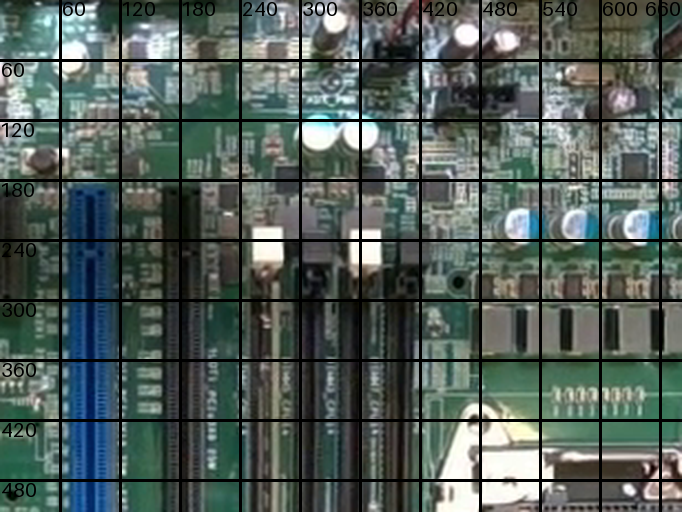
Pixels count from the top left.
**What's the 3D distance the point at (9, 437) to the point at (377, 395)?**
8.5cm

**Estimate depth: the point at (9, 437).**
19.0cm

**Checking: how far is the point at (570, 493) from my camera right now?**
20.7cm

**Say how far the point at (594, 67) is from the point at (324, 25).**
6.4cm

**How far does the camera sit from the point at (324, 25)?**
19.6cm

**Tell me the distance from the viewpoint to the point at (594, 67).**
21.3cm

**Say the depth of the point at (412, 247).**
18.8cm

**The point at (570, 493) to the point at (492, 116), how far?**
8.9cm

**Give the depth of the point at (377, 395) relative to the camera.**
20.2cm

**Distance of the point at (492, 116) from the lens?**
20.7cm

